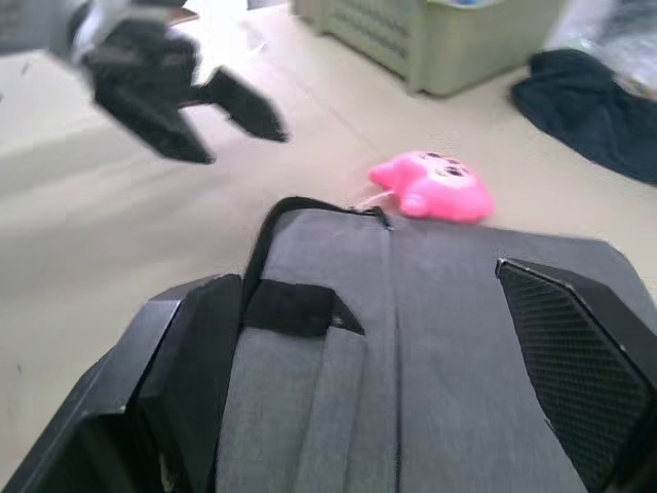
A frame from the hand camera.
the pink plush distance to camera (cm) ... 34.0
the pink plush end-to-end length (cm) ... 10.5
